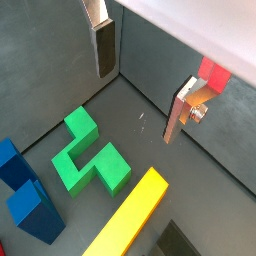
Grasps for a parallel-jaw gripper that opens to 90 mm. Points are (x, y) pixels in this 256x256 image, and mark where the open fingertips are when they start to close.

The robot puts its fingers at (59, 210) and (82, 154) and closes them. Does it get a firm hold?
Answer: No

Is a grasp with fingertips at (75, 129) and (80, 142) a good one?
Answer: No

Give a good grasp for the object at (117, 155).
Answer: [[54, 177], [78, 164]]

